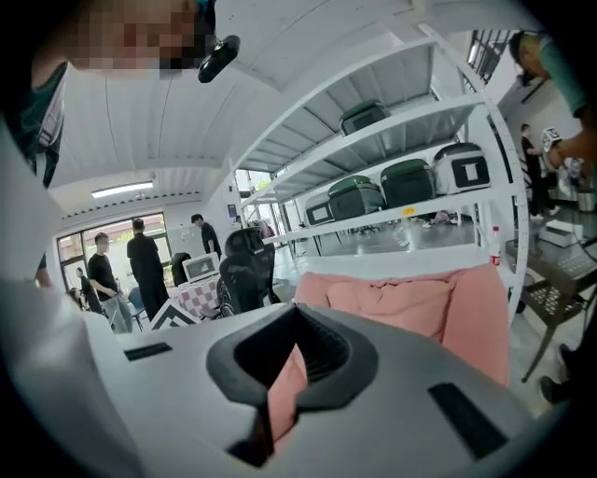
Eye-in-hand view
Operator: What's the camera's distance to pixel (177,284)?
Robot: 60.5 inches
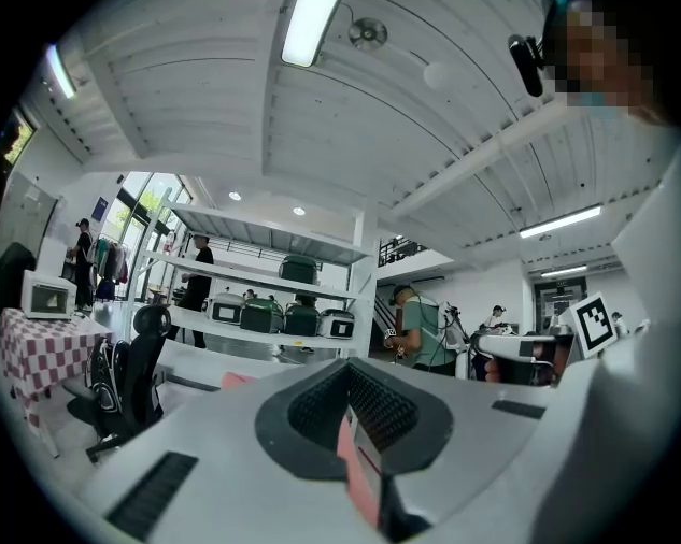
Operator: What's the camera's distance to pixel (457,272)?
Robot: 144.5 inches
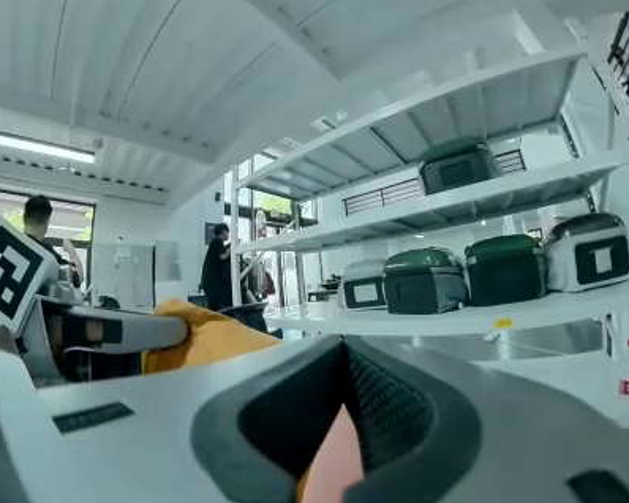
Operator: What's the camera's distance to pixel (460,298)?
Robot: 31.0 inches
